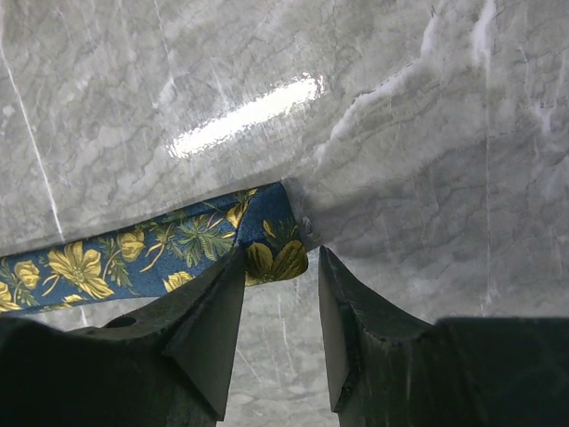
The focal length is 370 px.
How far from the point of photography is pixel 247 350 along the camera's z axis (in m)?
0.196

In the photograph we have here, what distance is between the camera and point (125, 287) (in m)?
0.192

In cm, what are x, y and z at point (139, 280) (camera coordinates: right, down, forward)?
(-7.3, 3.4, 18.5)

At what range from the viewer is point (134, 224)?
0.192m

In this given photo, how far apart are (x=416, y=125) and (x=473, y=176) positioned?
2.7 centimetres

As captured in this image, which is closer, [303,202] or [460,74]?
[460,74]

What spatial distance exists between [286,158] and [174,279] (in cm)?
8.1

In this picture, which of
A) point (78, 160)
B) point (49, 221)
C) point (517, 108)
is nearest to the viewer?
point (517, 108)

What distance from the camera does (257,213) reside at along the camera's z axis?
0.148m

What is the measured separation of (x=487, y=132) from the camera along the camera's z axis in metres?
0.119

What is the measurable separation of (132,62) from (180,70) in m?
0.025

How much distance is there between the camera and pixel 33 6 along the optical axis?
0.552 feet

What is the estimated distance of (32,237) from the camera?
230mm

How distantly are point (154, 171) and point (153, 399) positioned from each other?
132mm

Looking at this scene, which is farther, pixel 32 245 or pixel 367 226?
pixel 32 245

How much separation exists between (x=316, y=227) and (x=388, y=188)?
35mm

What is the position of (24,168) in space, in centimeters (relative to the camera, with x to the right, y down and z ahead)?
(-14.9, -2.6, 21.0)

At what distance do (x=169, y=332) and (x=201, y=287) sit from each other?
0.033 m

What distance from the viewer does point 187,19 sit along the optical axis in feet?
0.471

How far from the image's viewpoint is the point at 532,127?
0.114m

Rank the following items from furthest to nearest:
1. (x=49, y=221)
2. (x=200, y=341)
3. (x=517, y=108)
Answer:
(x=49, y=221) > (x=517, y=108) > (x=200, y=341)

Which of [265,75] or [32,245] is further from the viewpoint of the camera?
[32,245]

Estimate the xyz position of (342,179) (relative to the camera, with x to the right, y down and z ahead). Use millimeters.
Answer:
(23, -13, 144)
